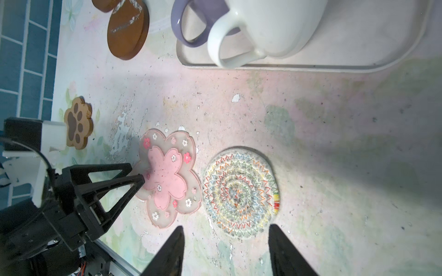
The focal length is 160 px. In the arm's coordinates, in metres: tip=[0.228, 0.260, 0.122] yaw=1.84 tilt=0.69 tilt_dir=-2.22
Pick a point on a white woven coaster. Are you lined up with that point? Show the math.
White woven coaster: pixel (239, 191)
Spot straight below the gripper: (261, 194)
Error right in the picture ≈ -0.028 m
Error up in the picture ≈ 0.000 m
Picture right, in the arm's axes = (cos(yaw), sin(yaw)) = (cos(1.84), sin(1.84)) = (-0.266, 0.964)
Picture up, in the arm's axes = (-sin(yaw), cos(yaw)) = (-0.964, -0.266)
Move = error right * picture right + error up * picture up = -0.028 * (-0.266, 0.964) + 0.000 * (-0.964, -0.266) = (0.007, -0.027) m
Target = tip + move = (0.228, 0.260) + (0.007, -0.027) = (0.235, 0.233) m
Distance to move = sqrt(0.007^2 + (-0.027)^2) = 0.028 m
Lined up (within 0.02 m)? 0.028 >= 0.02, so no
